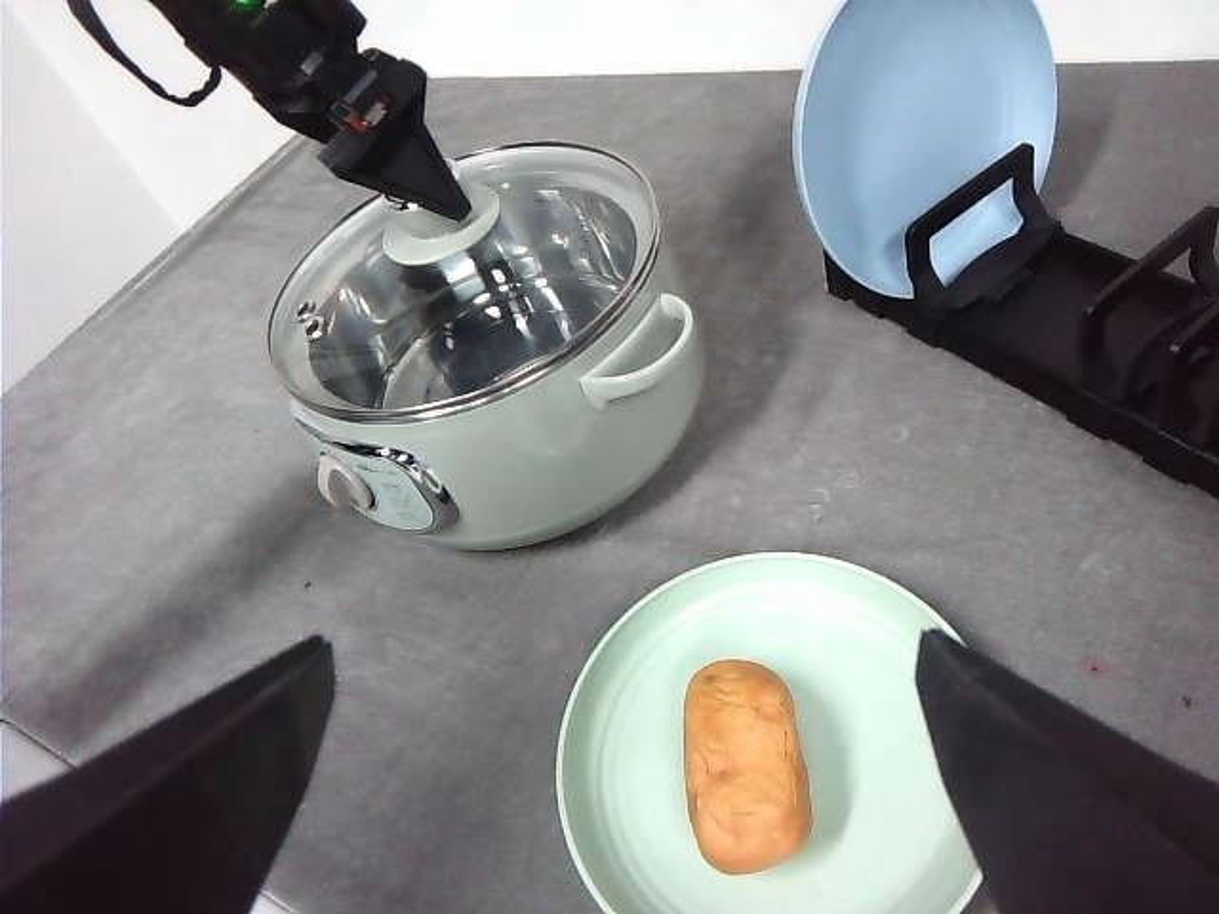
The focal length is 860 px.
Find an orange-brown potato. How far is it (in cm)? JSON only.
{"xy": [747, 775], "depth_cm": 35.4}
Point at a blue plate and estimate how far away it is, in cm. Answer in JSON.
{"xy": [920, 90], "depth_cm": 53.3}
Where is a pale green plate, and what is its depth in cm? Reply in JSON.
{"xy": [827, 623], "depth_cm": 43.7}
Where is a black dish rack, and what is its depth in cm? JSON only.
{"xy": [1101, 334], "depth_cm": 45.3}
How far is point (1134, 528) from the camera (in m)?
0.435
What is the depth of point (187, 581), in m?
0.593
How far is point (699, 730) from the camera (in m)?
0.374
